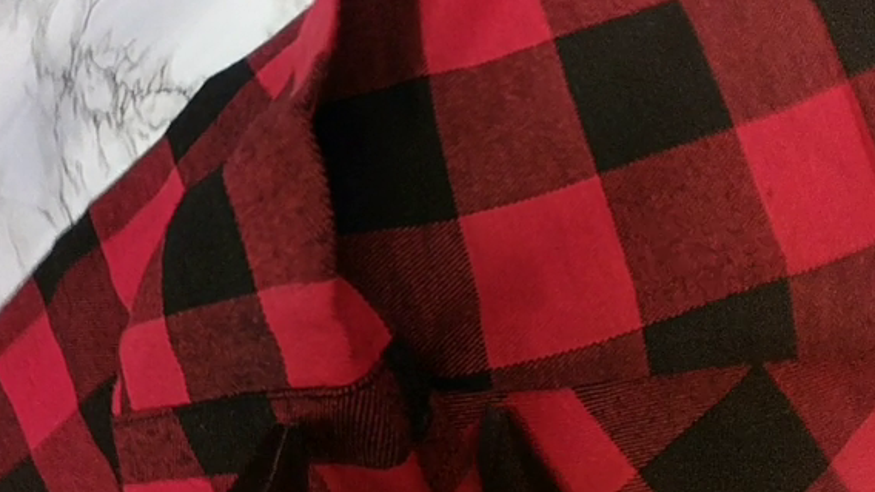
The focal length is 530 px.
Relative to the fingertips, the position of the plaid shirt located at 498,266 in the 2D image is higher.
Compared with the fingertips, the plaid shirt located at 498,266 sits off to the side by 28 millimeters to the right.
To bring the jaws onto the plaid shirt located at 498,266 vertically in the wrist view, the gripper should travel 17 millimeters up.
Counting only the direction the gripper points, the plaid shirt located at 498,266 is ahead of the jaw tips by 38 millimeters.
